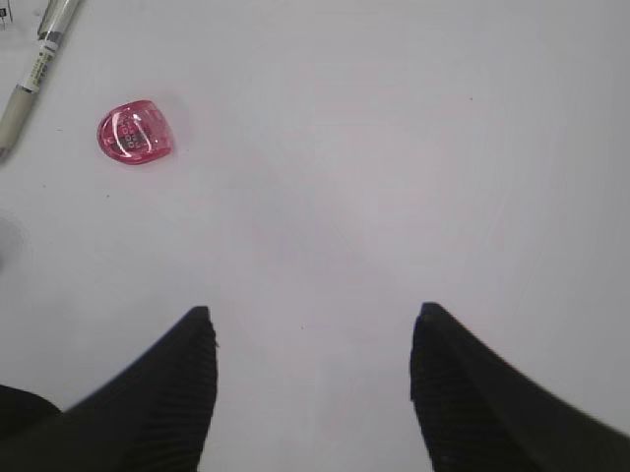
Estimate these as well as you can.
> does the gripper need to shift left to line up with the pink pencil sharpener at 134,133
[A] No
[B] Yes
B
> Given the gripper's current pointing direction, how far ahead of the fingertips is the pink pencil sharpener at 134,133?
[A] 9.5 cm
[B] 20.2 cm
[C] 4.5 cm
B
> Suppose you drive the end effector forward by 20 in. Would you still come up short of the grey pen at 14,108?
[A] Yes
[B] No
B
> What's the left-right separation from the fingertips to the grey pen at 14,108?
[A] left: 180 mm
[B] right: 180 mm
A
